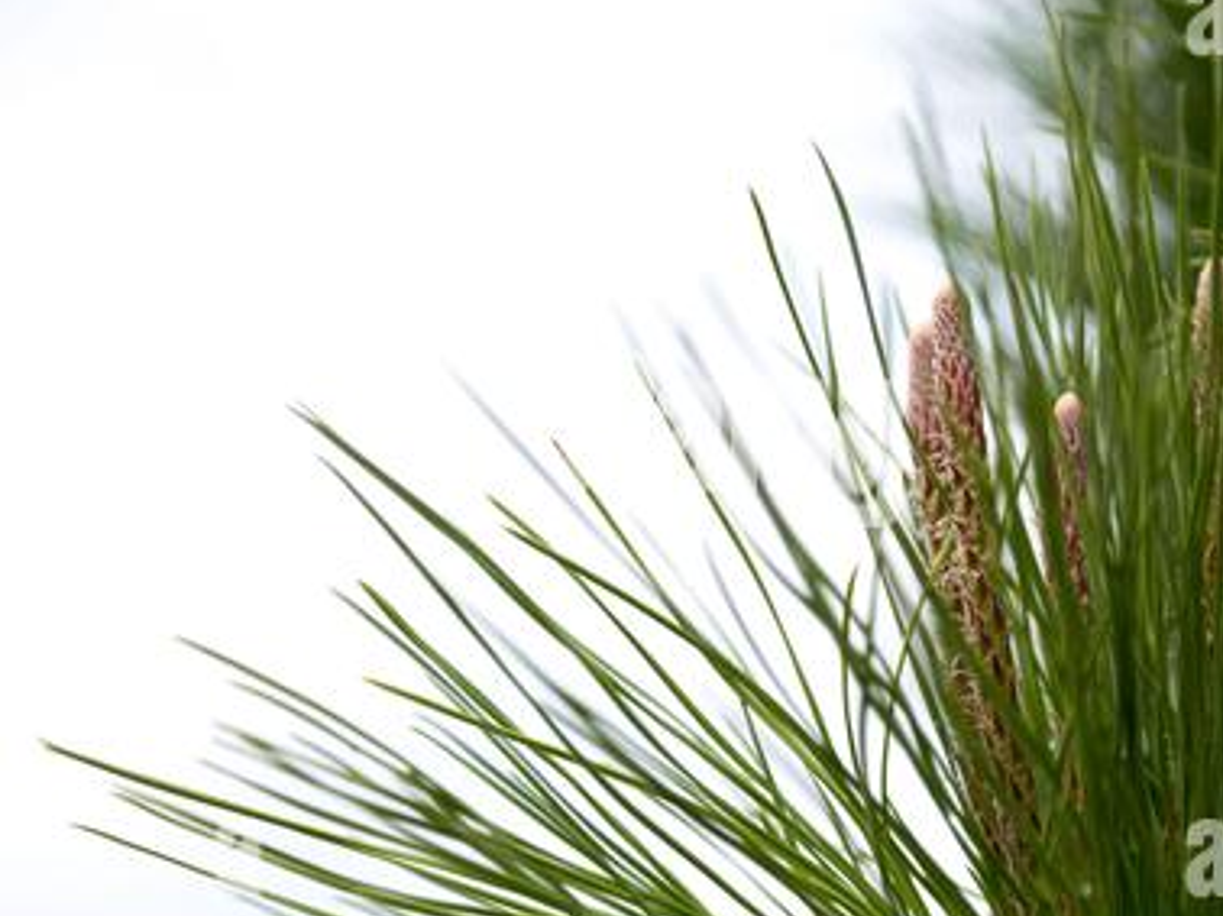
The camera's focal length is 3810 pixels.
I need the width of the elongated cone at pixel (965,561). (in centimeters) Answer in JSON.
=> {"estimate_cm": 1.2}
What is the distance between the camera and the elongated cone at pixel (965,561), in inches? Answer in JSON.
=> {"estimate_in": 31.4}
